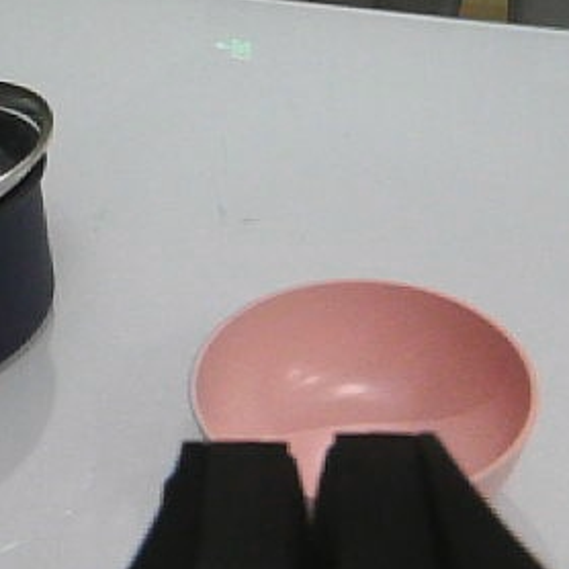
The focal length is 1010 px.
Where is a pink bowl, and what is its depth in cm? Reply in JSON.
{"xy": [318, 363], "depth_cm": 45.1}
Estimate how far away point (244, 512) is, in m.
0.095
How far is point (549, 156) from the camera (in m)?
0.676
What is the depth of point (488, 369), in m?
0.417
